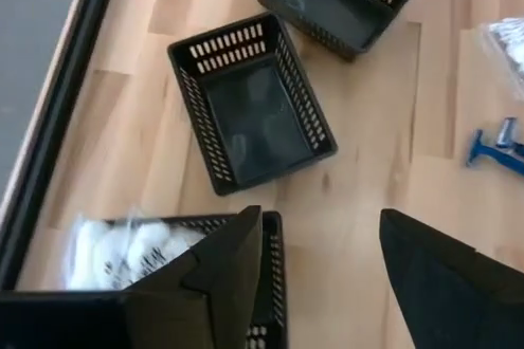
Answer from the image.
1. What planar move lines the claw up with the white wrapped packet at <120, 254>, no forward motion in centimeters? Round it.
14 cm to the left, 10 cm down.
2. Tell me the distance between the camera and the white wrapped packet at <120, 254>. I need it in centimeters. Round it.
Approximately 26 cm.
